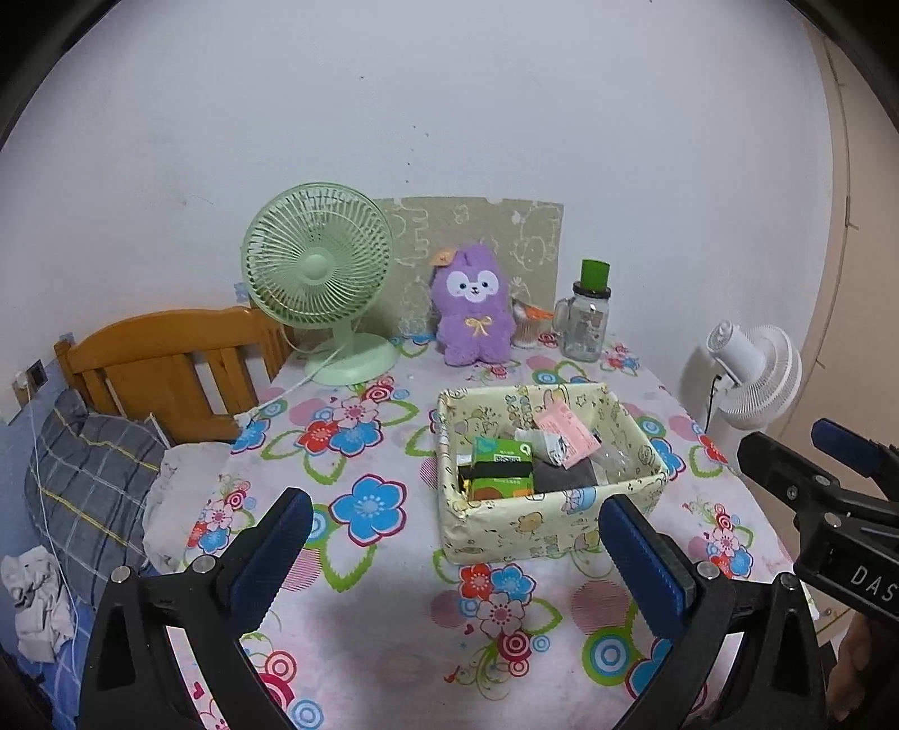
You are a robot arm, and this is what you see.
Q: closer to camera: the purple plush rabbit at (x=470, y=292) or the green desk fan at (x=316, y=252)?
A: the green desk fan
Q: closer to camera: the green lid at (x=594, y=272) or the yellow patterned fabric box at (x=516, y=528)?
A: the yellow patterned fabric box
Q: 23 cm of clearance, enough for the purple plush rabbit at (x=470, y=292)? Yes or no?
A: yes
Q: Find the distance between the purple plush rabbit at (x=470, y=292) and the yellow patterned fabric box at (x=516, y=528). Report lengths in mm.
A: 431 mm
